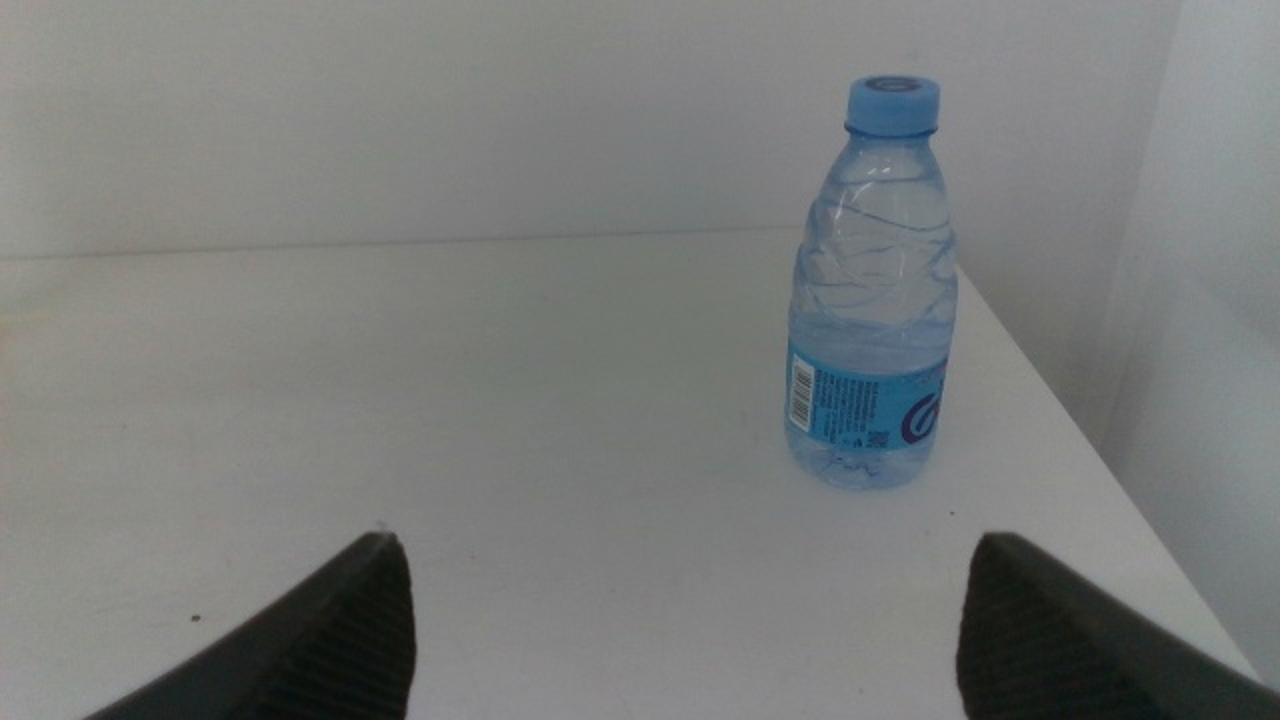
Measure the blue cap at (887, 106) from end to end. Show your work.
True size ≈ 3.0 cm
Endpoints: (849, 106), (939, 106)
Apparent size = 939 − 849 = 90 px
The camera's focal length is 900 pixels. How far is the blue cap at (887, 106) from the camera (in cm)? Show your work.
Depth = focal length × true size / apparent size = 900 × 3.0 / 90 = 30.0 cm
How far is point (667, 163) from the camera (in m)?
0.61
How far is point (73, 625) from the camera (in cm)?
34.0
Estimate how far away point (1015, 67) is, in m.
0.58
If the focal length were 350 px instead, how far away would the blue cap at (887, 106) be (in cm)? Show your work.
Depth = focal length × true size / apparent size = 350 × 3.0 / 90 = 11.7 cm
